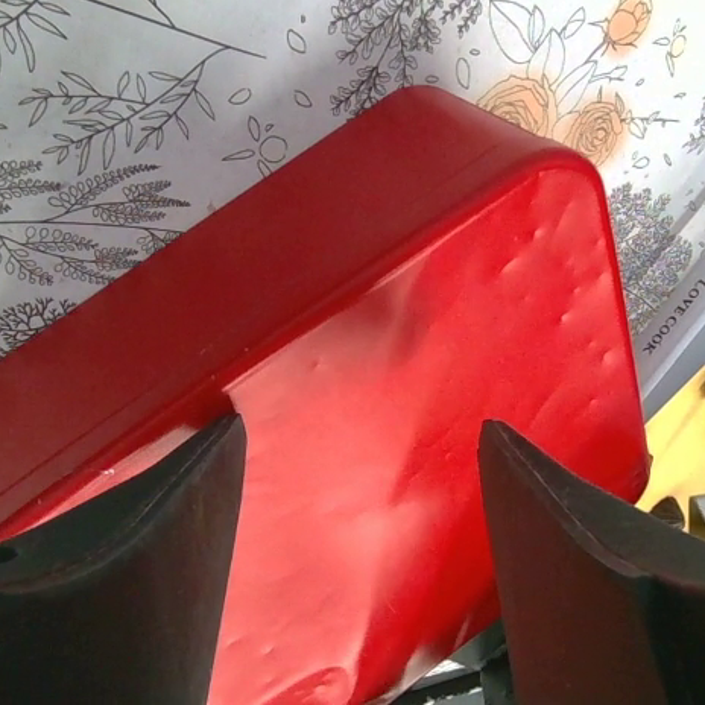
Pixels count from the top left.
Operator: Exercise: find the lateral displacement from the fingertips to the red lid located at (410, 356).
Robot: right: 1 cm
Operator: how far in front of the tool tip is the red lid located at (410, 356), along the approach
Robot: 2 cm
